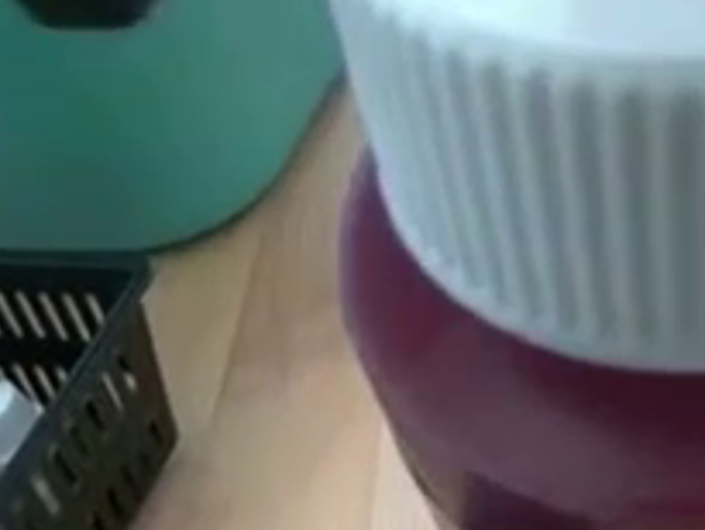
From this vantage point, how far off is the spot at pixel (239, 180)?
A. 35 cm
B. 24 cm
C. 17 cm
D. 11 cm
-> A. 35 cm
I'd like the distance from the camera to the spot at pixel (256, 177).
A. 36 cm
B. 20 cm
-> A. 36 cm
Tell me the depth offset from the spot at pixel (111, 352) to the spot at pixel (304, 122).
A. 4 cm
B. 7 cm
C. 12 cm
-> C. 12 cm
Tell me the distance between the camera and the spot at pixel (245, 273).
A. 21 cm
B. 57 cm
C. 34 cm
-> C. 34 cm
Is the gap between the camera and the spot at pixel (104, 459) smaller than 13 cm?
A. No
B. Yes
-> A. No
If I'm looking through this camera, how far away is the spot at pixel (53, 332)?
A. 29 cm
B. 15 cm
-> A. 29 cm
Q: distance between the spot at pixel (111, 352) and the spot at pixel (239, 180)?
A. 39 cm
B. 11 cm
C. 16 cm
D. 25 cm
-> B. 11 cm
